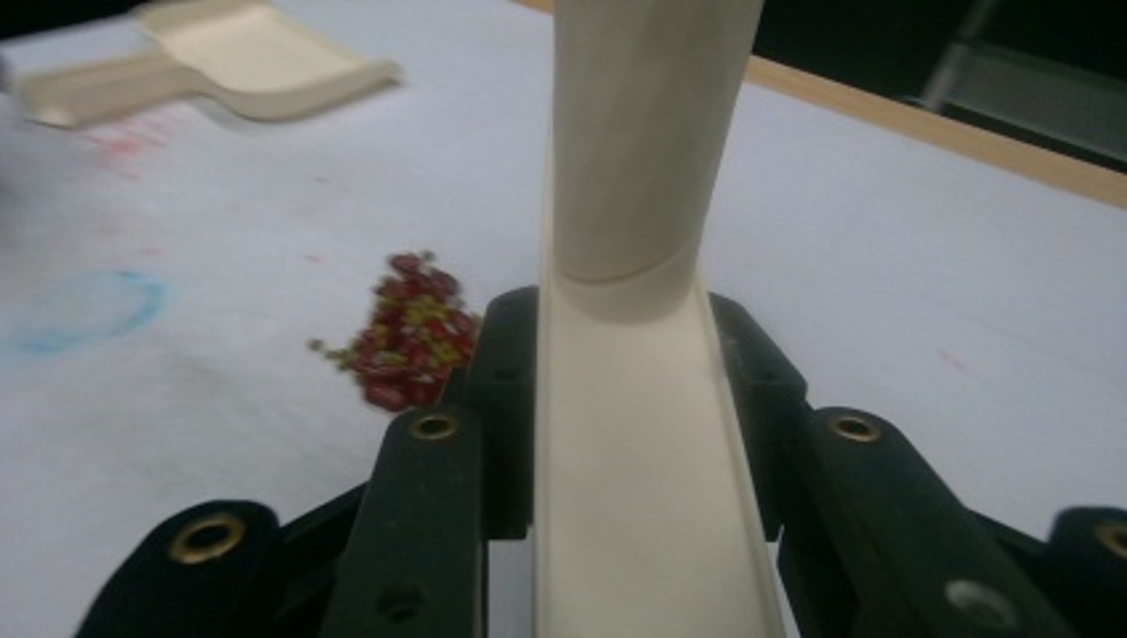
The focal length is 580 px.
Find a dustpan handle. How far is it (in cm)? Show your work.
Pixel: (89, 94)
Opposite edges: (102, 63), (113, 115)
Size in the image = √((113 - 102)² + (115 - 63)²) = 53 px
True size ≈ 2.8 cm
Distance from the camera = focal length × true size / size in the image = 580 × 2.8 / 53 = 30.6 cm
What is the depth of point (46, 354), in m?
0.21
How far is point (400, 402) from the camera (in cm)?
20.5
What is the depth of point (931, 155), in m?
0.35
